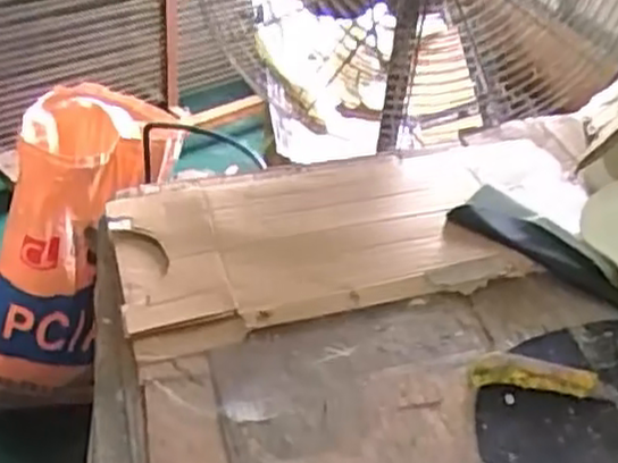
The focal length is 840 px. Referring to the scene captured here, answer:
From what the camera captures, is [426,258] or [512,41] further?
[512,41]

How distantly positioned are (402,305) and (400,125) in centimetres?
53.2

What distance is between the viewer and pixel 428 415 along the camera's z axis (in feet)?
2.76

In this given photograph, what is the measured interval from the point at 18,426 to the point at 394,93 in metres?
1.07

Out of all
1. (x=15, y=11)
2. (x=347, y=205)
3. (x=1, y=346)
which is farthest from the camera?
(x=15, y=11)

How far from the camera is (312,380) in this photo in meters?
0.87

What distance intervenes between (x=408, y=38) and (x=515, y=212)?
0.42 meters

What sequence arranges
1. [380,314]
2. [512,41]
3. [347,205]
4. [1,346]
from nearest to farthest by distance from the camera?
[380,314], [347,205], [512,41], [1,346]

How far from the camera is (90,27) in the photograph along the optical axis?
8.377 feet

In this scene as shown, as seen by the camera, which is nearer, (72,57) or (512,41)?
(512,41)

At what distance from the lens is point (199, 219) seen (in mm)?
1060

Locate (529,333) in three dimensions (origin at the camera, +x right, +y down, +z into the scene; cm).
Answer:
(24.9, 11.5, 96.0)

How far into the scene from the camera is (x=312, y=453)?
2.604 feet

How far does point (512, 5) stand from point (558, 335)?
20.50 inches

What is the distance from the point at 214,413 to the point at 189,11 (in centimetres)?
187.8

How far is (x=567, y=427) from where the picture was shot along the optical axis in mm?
848

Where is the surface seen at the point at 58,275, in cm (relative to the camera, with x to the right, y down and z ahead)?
(-45.6, 8.0, 151.3)

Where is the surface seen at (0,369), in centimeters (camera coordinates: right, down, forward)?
(-60.8, 27.2, 163.2)

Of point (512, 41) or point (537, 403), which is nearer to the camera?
point (537, 403)

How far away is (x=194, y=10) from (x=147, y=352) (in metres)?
1.75

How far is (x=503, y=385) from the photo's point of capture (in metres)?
0.87

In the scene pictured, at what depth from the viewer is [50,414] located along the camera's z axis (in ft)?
5.79

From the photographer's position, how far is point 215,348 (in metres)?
0.91
